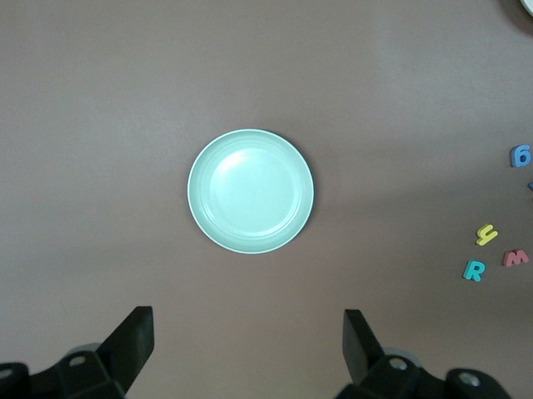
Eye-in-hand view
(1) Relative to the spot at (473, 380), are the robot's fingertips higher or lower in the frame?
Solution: Higher.
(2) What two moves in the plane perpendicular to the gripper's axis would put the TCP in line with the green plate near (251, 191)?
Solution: 2.0 cm to the left, 4.8 cm up.
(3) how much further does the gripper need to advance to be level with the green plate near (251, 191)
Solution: About 37.2 cm.
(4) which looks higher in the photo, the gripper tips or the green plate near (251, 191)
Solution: The green plate near (251, 191).
